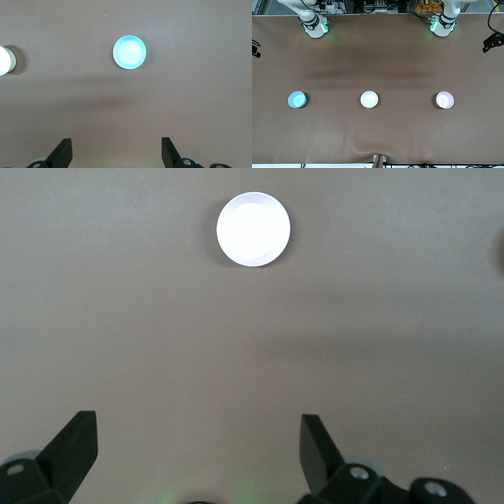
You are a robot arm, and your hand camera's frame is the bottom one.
Prompt: Give your best guess for how wide the white bowl at x=253, y=228 is.
[1] 12.4 cm [2] 21.2 cm
Response: 1

